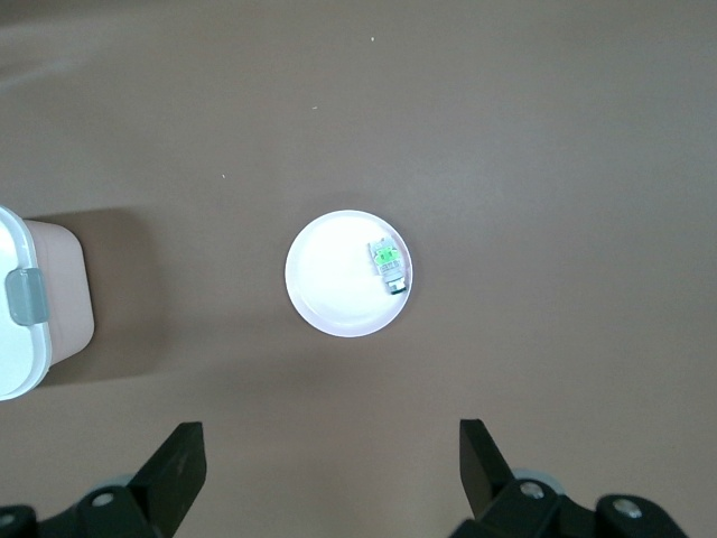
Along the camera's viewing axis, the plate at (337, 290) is 0.644 metres out.
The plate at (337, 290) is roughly 0.185 metres across.
